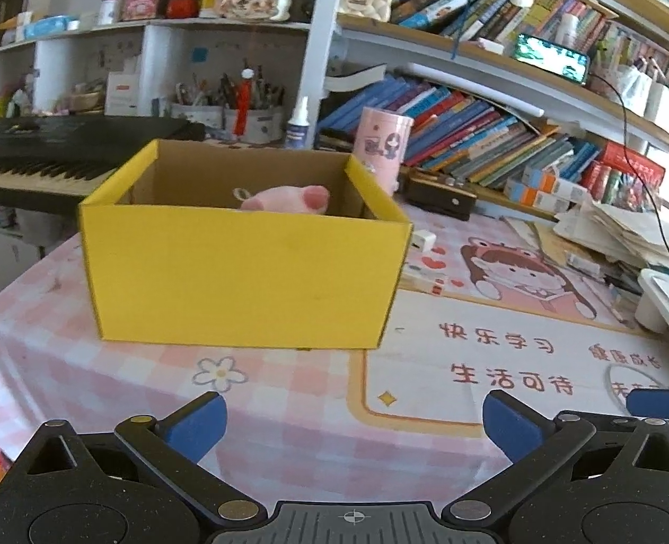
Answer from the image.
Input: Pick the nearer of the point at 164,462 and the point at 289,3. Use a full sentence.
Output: Between the point at 164,462 and the point at 289,3, the lens is nearest to the point at 164,462.
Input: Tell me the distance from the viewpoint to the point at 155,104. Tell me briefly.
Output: The depth of the point at 155,104 is 82.7 centimetres.
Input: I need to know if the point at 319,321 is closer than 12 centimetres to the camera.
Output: No
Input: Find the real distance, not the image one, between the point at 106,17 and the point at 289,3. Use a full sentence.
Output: The point at 289,3 lies at a distance from the point at 106,17 of about 48.3 centimetres.
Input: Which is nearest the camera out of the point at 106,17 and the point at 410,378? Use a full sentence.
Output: Comparing how far the point at 106,17 and the point at 410,378 are from the camera, the nearer is the point at 410,378.
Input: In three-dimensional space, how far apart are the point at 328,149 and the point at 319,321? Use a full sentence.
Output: The estimated distance from the point at 319,321 to the point at 328,149 is 54.0 centimetres.
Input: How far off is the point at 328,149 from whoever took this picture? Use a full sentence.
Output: Seen from the camera, the point at 328,149 lies at a depth of 76.3 centimetres.
